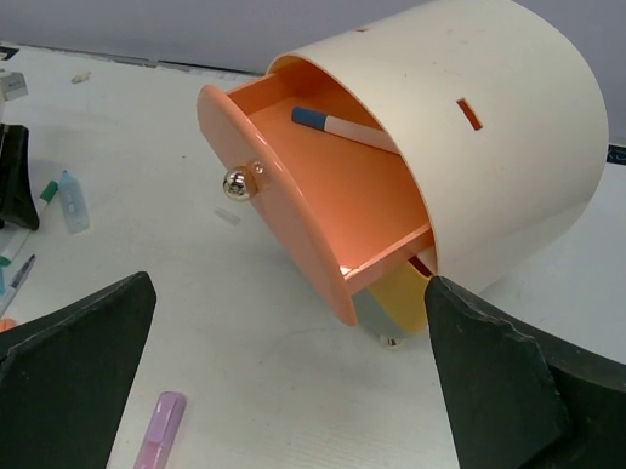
Operator: How far does the surface at x=198, y=417 sit from the surface at x=411, y=310, in meters? Just the number.
Robot: 0.221
Operator: need distance the surface at x=223, y=388 to the surface at x=425, y=361
In meters, please. Just the number.
Robot: 0.189
Operator: How far from the surface at x=511, y=304 is the surface at x=161, y=162, in meters? Just the number.
Robot: 0.450
Operator: Pick the nearer of the surface at x=511, y=304 and the surface at x=411, y=310.
Robot: surface at x=411, y=310
Operator: What's the distance from my viewpoint to the surface at x=386, y=467, in meters? Just the number.
Robot: 0.393
